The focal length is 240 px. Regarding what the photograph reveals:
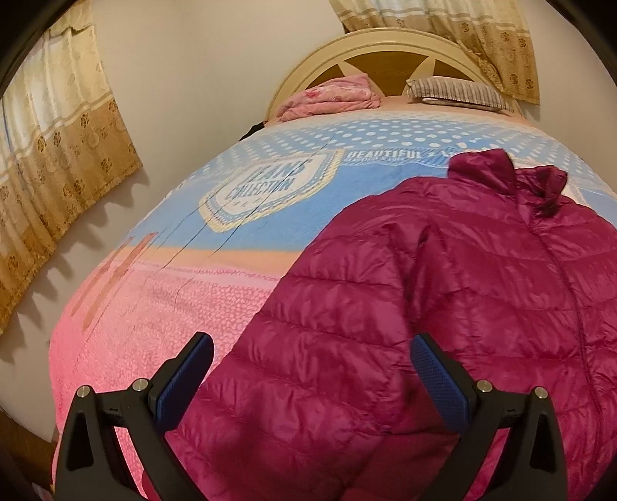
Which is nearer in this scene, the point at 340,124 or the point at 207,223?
the point at 207,223

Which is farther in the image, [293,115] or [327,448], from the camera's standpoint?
[293,115]

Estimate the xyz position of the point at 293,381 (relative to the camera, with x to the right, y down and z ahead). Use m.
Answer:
(-0.013, 0.087, 0.163)

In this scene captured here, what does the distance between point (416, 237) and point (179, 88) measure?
2039 millimetres

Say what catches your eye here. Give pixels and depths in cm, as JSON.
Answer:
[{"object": "striped pillow", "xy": [459, 92], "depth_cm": 83.6}, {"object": "magenta quilted puffer jacket", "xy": [444, 293], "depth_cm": 15.5}, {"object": "folded pink blanket", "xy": [332, 96], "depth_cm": 102.1}, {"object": "bed", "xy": [270, 185], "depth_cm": 46.8}]

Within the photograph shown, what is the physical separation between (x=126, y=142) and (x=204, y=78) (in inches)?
39.55

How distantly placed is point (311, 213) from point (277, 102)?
1.67 m

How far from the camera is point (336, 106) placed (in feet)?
3.34

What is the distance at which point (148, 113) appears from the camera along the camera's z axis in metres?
1.08

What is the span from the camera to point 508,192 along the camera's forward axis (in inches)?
9.11

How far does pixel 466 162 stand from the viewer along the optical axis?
267mm

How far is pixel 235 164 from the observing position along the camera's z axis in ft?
2.26

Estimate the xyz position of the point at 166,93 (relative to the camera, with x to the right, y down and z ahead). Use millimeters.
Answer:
(-1066, -1269, 1155)

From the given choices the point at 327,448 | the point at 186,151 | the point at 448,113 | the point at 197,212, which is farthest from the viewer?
the point at 186,151

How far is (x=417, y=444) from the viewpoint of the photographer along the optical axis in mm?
100

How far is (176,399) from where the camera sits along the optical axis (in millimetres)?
67

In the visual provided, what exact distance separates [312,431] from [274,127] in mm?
1261

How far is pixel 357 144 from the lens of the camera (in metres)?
0.56
